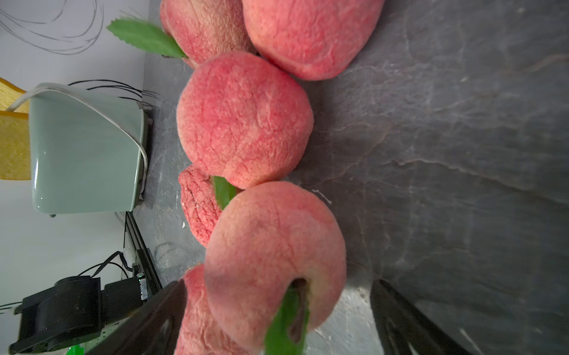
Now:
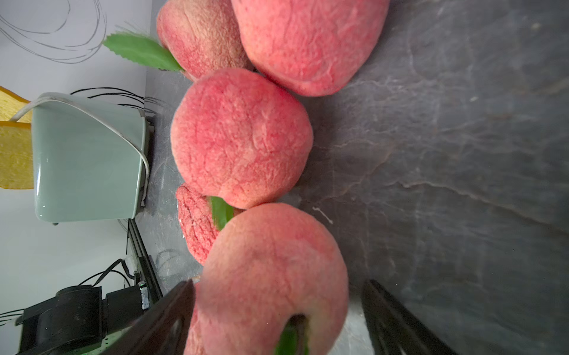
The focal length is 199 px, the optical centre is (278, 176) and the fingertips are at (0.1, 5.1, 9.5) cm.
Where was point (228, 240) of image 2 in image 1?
[234, 212]
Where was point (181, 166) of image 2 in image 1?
[187, 145]
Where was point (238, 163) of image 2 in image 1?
[243, 141]
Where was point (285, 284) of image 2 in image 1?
[288, 248]
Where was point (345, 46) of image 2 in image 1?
[345, 29]
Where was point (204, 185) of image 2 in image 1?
[210, 163]
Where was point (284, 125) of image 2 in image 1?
[287, 105]
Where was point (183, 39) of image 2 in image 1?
[187, 25]
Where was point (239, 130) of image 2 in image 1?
[244, 108]
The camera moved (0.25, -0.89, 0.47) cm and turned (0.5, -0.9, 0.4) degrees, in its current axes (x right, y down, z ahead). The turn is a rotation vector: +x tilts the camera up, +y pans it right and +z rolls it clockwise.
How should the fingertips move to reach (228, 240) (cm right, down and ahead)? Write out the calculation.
Match in image 1: (234, 212)
Lens distortion: small
Corrected for the turn = (234, 212) rotated by (-0.5, 0.9, -0.4) degrees = (237, 214)
Shift in y = 214 − 240 = -26 px
Pixels from centre = 214 − 176 = 38 px
Depth = (focal length × move down − pixels from centre × move ahead) / shift = (199 × (-0.89) − 38 × 0.47) / (-26) = (-177.11 − 17.86) / (-26) = -194.97 / (-26) = 7.5 cm
Right of the camera ≈ -1.9 cm
Down from the camera ≈ 2.2 cm
From the fingertips = (right, down, depth) − fingertips = (-1.9, 2.2, 7.5) − (0.1, 5.1, 9.5) = (-2.0, -2.9, -2.0) cm
Between the fingers? no
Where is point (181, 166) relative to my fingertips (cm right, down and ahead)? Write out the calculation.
Match in image 1: (187, 145)
Lens distortion: small
Corrected for the turn = (187, 145) rotated by (-0.5, 0.9, -0.4) degrees = (191, 148)
Shift in y = 148 − 166 = -18 px
Pixels from centre = 148 − 176 = -28 px
Depth = (focal length × move down − pixels from centre × move ahead) / shift = (199 × (-0.89) − (-28) × 0.47) / (-18) = (-177.11 − (-13.16)) / (-18) = -163.95 / (-18) = 9.1 cm
Right of the camera = (x − centre x) × depth / focal length = (181 − 278) × 9.1 / 199 = -4.4 cm
Down from the camera = (y − centre y) × depth / focal length = (166 − 176) × 9.1 / 199 = -0.5 cm
From the fingertips = (right, down, depth) − fingertips = (-4.4, -0.5, 9.1) − (0.1, 5.1, 9.5) = (-4.5, -5.6, -0.4) cm
Between the fingers? no
